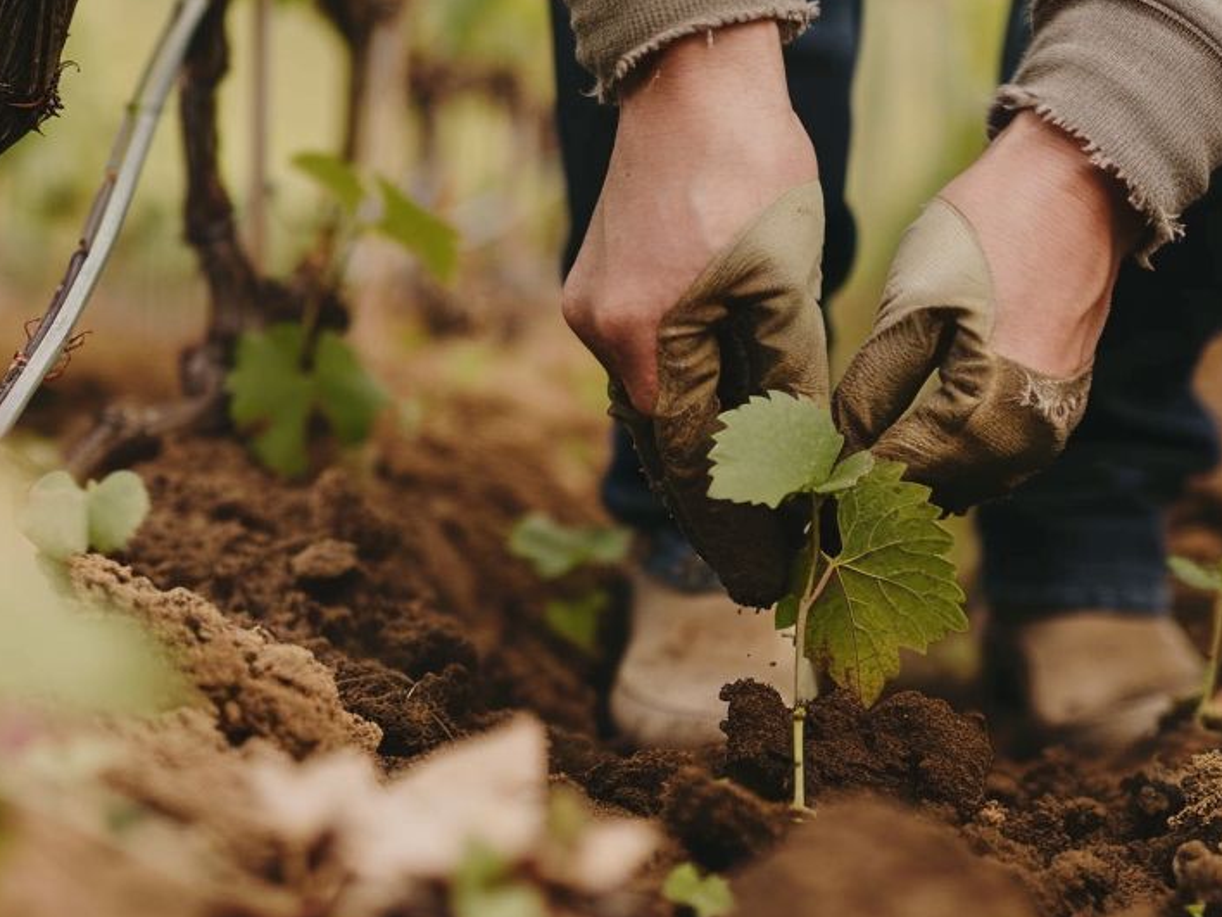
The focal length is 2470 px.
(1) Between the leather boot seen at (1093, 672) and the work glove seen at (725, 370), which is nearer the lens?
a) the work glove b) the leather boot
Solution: a)
